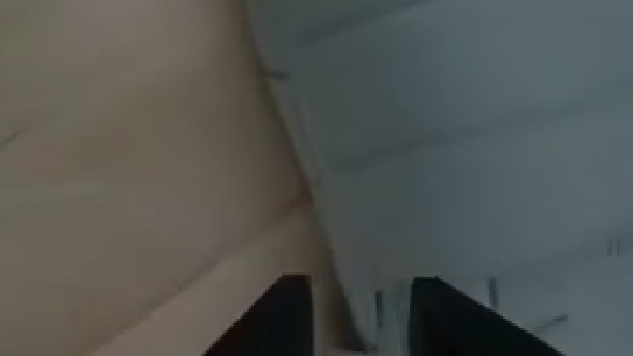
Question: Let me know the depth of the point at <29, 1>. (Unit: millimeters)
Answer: around 155 millimeters

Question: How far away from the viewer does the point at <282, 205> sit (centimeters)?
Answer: around 19.1 centimeters

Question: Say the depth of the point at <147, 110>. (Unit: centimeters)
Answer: around 17.1 centimeters

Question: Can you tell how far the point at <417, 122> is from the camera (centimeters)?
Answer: around 14.5 centimeters

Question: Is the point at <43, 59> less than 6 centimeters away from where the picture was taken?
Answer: no

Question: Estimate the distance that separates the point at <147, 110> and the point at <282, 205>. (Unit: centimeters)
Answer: around 4.2 centimeters

